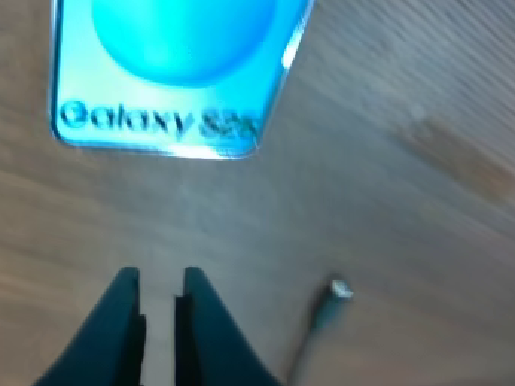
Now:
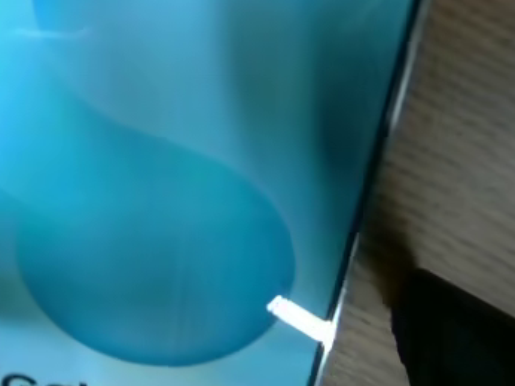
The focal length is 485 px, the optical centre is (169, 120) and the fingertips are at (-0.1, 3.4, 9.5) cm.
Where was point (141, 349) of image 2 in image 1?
[167, 71]
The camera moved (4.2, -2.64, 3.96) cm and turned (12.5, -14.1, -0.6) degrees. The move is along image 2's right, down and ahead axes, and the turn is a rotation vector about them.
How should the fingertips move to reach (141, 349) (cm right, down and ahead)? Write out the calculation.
Same point in image 1: (167, 71)
Lens distortion: small
Corrected for the turn = (167, 71) rotated by (-12.5, 14.1, 0.6) degrees = (289, 179)
Disparity in y = 179 - 349 = -170 px
Pixels from centre = 179 - 120 = 59 px
Depth = (focal length · move down - pixels from centre · move ahead) / disparity = (485 · (-2.64) - 59 · 3.96) / (-170) = (-1280.4 - 233.64) / (-170) = -1514.04 / (-170) = 8.9 cm
Right of the camera = (x - centre x) · depth / focal length = (141 - 169) · 8.9 / 485 = -0.5 cm
Down from the camera = (y - centre y) · depth / focal length = (349 - 120) · 8.9 / 485 = 4.2 cm
Offset = (right, down, depth) - fingertips = (-0.5, 4.2, 8.9) - (-0.1, 3.4, 9.5) = (-0.4, 0.8, -0.6) cm
Would closing now pinch that exact spot? yes
